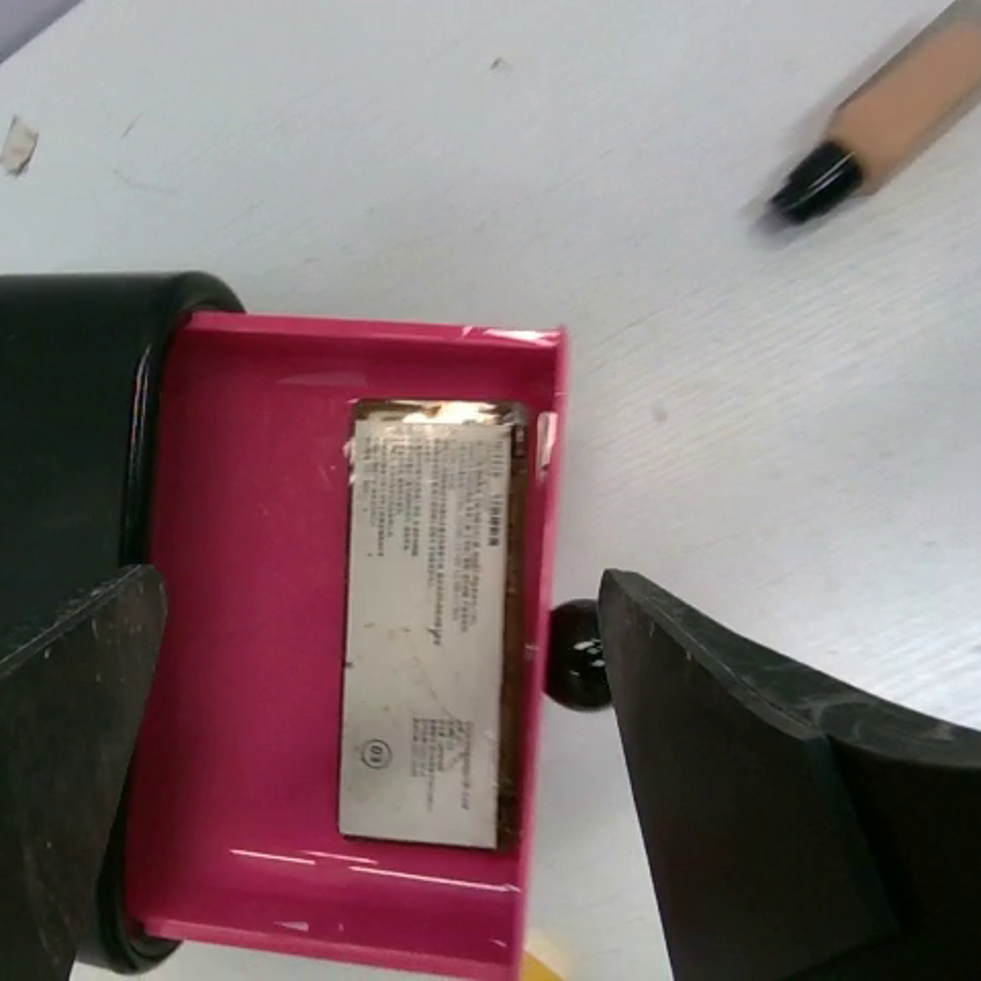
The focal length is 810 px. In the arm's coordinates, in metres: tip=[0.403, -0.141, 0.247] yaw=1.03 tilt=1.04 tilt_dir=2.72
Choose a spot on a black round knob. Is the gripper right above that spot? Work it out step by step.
Black round knob: at (577, 675)
Where the gripper would land: (455, 598)
Gap right in the picture ≈ 0.035 m
Gap up in the picture ≈ -0.022 m
Picture right, in the arm's axes = (cos(yaw), sin(yaw)) = (cos(1.03), sin(1.03)) = (0.515, 0.857)
Picture up, in the arm's axes = (-sin(yaw), cos(yaw)) = (-0.857, 0.515)
Move = gap right * picture right + gap up * picture up = 0.035 * (0.515, 0.857) + (-0.022) * (-0.857, 0.515) = (0.037, 0.019) m
Goal = tip + move = (0.403, -0.141) + (0.037, 0.019) = (0.440, -0.122) m
Length of the move = sqrt(0.037^2 + 0.019^2) = 0.042 m
Lined up (within 0.02 m)? 0.042 >= 0.02, so no
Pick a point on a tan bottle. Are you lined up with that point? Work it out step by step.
Tan bottle: at (963, 52)
Where the gripper would land: (455, 598)
Gap right in the picture ≈ 0.193 m
Gap up in the picture ≈ 0.219 m
Picture right, in the arm's axes = (cos(yaw), sin(yaw)) = (cos(1.03), sin(1.03)) = (0.515, 0.857)
Picture up, in the arm's axes = (-sin(yaw), cos(yaw)) = (-0.857, 0.515)
Move = gap right * picture right + gap up * picture up = 0.193 * (0.515, 0.857) + 0.219 * (-0.857, 0.515) = (-0.088, 0.278) m
Goal = tip + move = (0.403, -0.141) + (-0.088, 0.278) = (0.315, 0.137) m
Length of the move = sqrt((-0.088)^2 + 0.278^2) = 0.292 m
Lined up (within 0.02 m)? 0.292 >= 0.02, so no
